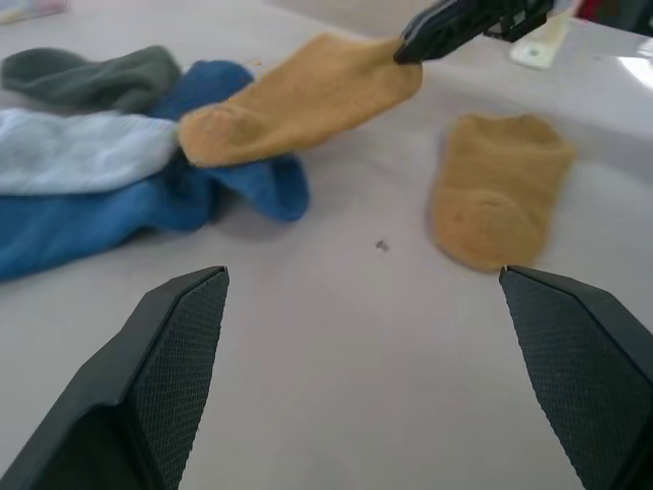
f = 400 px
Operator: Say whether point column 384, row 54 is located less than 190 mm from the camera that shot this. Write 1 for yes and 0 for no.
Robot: 0
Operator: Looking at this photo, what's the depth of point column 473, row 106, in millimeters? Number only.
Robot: 359
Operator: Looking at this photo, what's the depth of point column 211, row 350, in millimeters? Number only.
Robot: 91
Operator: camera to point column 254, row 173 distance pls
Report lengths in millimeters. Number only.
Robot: 223
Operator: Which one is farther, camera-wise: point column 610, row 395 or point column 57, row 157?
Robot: point column 57, row 157
